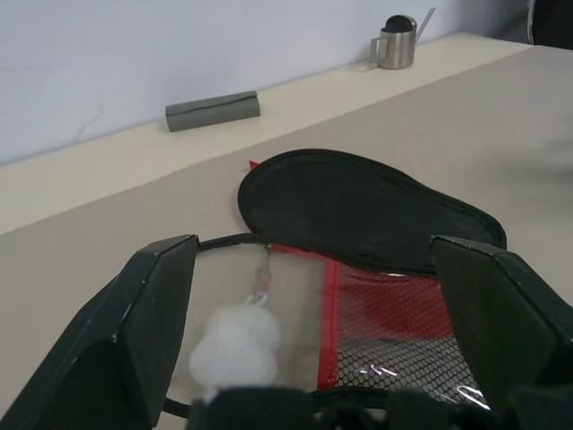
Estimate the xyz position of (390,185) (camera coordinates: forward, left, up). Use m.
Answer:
(0.389, -0.117, 0.033)

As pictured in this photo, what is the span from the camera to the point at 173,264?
8.1 cm

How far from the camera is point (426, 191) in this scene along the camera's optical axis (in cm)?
37.4

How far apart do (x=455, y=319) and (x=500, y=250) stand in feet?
0.070

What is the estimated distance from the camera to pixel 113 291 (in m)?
0.065

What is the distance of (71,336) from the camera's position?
0.190 ft

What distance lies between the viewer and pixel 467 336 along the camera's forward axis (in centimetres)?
8.2

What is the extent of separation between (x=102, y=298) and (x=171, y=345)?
0.023 m

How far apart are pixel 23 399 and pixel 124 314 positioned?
18mm

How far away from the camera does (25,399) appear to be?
0.052m

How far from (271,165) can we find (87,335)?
37.9 cm

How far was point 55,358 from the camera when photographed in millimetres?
56

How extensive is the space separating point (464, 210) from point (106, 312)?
1.148 ft

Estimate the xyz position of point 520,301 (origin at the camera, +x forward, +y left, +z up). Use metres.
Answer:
(0.066, -0.045, -0.016)

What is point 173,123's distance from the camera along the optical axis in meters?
0.611

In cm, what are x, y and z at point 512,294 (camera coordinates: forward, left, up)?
(6.8, -4.5, -1.6)

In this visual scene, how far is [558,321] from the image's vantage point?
60 mm
